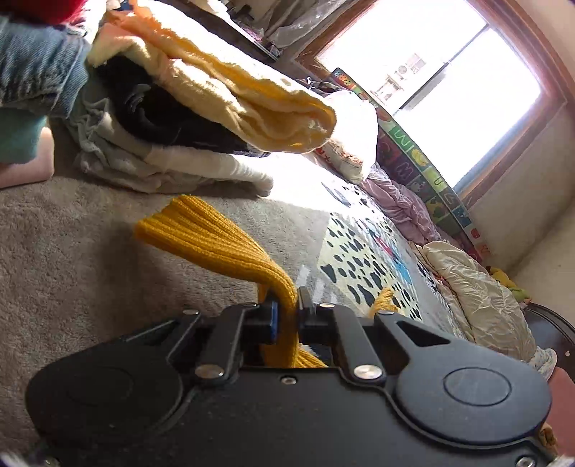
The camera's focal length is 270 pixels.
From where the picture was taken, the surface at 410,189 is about 1.606 m away.
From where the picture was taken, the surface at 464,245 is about 1.607 m away.
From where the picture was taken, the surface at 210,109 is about 0.195 m away.
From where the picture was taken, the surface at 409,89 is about 1.469 m away.
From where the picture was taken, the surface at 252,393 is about 0.054 m away.
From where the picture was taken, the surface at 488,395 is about 0.040 m away.
